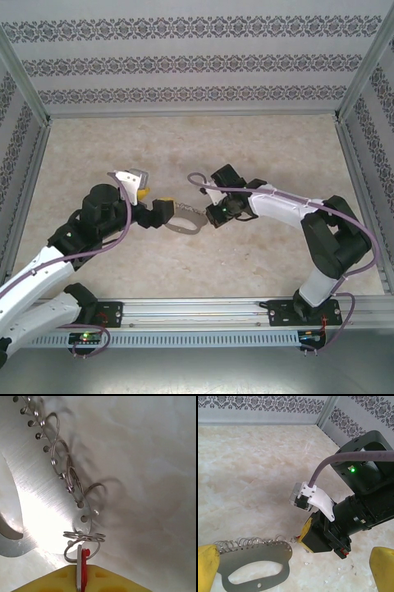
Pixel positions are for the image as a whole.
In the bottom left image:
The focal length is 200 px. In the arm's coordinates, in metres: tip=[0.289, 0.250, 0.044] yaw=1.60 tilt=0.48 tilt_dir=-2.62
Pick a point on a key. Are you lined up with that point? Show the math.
Key: at (79, 562)
Going straight down, the gripper lands at: (94, 553)
Error right in the image ≈ 0.001 m
Error up in the image ≈ 0.010 m (as if seen from straight overhead; perspective puts the point's pixel below the landing spot)
Image right, in the arm's axes = (cos(yaw), sin(yaw)) = (cos(1.60), sin(1.60)) = (-0.029, 1.000)
Image up, in the arm's axes = (-sin(yaw), cos(yaw)) = (-1.000, -0.029)
Move = error right × image right + error up × image up = 0.001 × (-0.029, 1.000) + 0.010 × (-1.000, -0.029) = (-0.010, 0.001) m
Goal = tip + move = (0.289, 0.250) + (-0.010, 0.001) = (0.279, 0.251) m
Length of the move = √((-0.010)² + 0.001²) = 0.010 m
Lined up (within 0.02 m)? 0.010 < 0.02, so yes
